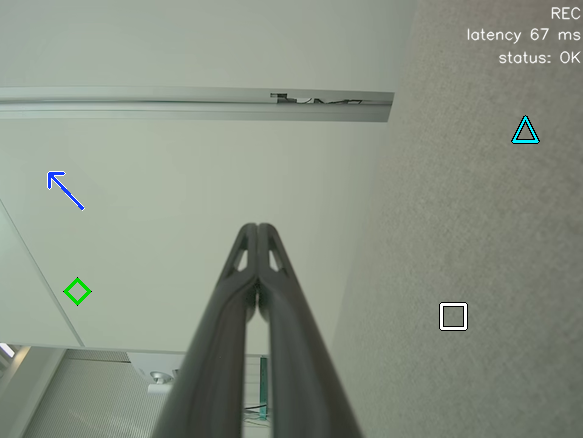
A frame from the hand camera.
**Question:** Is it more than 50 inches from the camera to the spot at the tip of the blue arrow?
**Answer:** No.

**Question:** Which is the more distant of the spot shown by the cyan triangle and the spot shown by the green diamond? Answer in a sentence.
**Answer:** It's the spot shown by the green diamond.

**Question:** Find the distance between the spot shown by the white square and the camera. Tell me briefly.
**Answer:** 8.8 inches or so.

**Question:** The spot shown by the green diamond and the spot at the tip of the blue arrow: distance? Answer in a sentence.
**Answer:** They're about 19.1 inches apart.

